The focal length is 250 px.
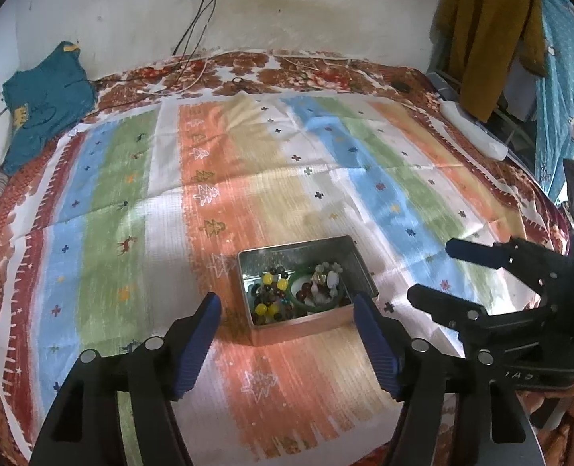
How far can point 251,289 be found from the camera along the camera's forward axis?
29.8cm

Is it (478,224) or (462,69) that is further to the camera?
(462,69)

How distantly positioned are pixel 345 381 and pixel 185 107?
0.720 m

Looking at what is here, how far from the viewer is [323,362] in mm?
251

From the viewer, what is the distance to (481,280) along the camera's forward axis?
35.2cm

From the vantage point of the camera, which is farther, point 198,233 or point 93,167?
point 93,167

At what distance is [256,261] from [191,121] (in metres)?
0.453

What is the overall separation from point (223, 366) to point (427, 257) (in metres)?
0.360

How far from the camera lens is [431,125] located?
792mm

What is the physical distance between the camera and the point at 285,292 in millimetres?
294

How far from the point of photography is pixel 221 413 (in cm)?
19.6

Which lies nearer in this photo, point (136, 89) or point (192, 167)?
point (192, 167)

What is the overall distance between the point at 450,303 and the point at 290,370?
0.190 metres

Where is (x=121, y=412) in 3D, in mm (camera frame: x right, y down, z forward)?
(-184, 199, 169)

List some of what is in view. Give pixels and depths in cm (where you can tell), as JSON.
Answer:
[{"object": "green bangle", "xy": [315, 310]}, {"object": "mustard garment", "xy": [486, 41]}, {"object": "open metal tin", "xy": [358, 268], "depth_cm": 28.0}, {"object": "striped cloth", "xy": [243, 180], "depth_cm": 41.5}, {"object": "teal garment", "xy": [48, 100]}]

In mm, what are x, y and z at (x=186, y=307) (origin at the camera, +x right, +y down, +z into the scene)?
(-122, 90, 269)

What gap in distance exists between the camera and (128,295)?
0.264 metres

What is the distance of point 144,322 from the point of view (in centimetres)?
24.5
